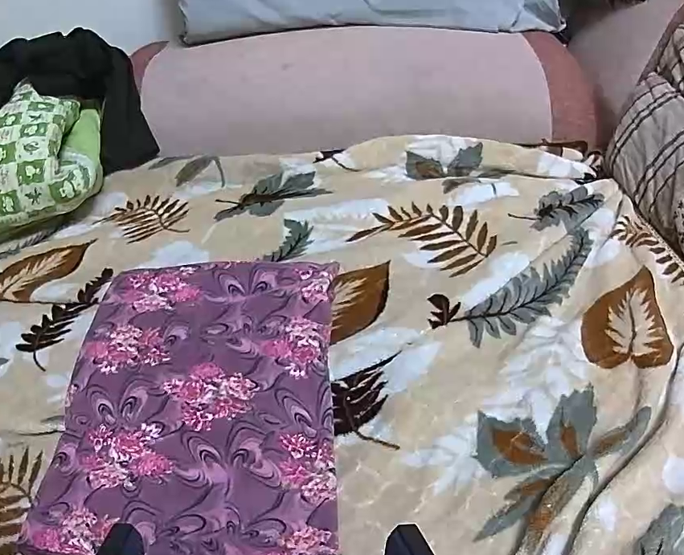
Which is closer to where the photo was taken from, the cloth at pixel [205, 418] or point [281, 544]?
Point [281, 544] is closest.
Which would the camera see as farther away: point [592, 291] or point [467, 10]?
It's point [467, 10].
Need the closer of point [245, 194] and point [534, 312] to the camera.
The closer one is point [534, 312].
Range to point [86, 238] in inches?
Around 25.3 in.
Check whether the distance from the camera to point [497, 275] exceeds 30 in.
Nope
In three-dimensional space, how far apart are point [467, 10] and the cloth at pixel [205, 418] in inches?
Roughly 30.5 in.
